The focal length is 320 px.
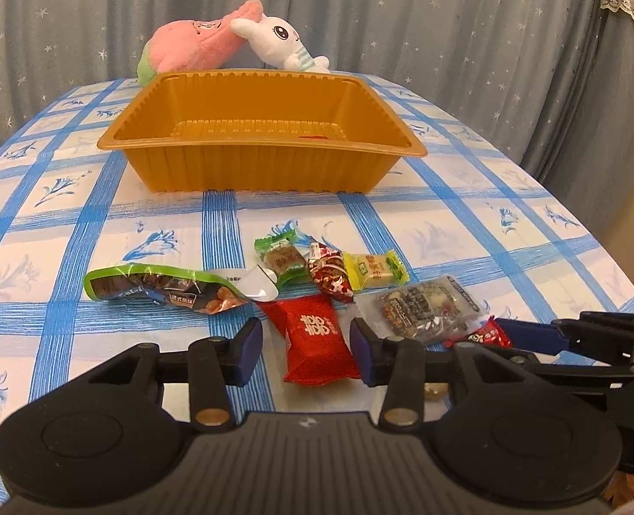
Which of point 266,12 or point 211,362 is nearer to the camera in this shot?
point 211,362

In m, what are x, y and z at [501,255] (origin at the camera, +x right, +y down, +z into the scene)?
(0.171, 0.000, 0.264)

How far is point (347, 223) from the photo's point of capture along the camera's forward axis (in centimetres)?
26.4

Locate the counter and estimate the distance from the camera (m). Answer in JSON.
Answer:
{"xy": [467, 215], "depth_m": 0.303}

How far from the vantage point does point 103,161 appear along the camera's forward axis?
0.287m

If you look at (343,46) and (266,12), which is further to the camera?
(343,46)

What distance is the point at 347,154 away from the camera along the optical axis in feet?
0.809

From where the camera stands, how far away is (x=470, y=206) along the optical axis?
12.51 inches

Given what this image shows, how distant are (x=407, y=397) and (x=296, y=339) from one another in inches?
3.34

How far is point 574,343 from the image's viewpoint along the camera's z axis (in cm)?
13.7

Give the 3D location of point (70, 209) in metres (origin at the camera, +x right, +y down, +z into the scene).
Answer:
(-0.222, -0.041, 0.226)

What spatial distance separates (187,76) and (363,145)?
0.841ft

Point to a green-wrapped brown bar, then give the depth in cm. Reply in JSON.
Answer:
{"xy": [282, 258], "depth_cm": 20.5}

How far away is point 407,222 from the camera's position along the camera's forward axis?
10.96 inches

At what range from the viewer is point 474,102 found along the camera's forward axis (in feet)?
3.165

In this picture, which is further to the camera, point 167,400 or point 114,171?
point 114,171

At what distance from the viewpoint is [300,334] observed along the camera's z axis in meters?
0.150

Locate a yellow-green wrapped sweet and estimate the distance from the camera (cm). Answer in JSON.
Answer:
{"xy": [374, 269], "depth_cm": 21.1}

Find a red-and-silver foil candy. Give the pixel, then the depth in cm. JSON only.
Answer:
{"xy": [329, 271], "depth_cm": 19.2}

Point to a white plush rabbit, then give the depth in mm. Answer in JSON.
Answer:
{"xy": [281, 45], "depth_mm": 431}

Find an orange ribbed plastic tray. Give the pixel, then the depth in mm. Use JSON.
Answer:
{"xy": [264, 163], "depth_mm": 248}

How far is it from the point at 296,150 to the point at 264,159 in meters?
0.027
